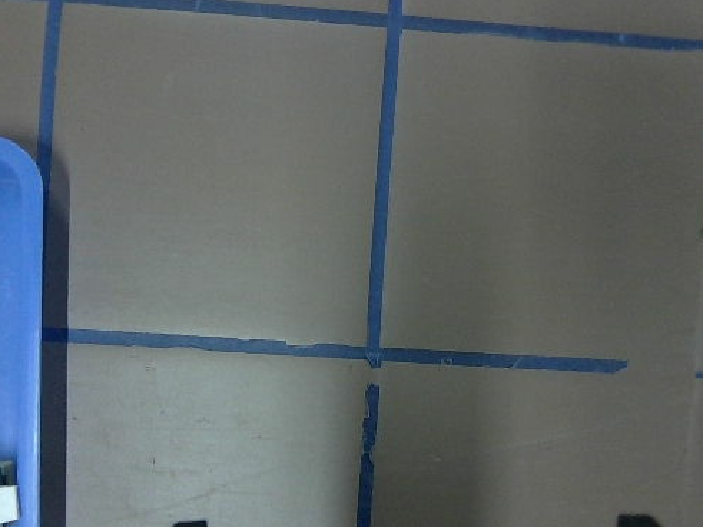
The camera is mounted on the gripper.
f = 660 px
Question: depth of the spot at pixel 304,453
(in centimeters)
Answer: 47.2 cm, roughly.

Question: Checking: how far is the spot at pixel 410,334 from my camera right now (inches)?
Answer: 18.8 in.

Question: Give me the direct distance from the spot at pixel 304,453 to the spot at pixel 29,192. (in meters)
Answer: I'd say 0.258 m.

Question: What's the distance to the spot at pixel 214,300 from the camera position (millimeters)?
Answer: The camera is 474 mm from the spot at pixel 214,300.

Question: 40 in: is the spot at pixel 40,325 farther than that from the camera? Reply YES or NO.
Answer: NO

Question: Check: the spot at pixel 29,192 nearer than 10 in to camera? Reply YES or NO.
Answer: NO

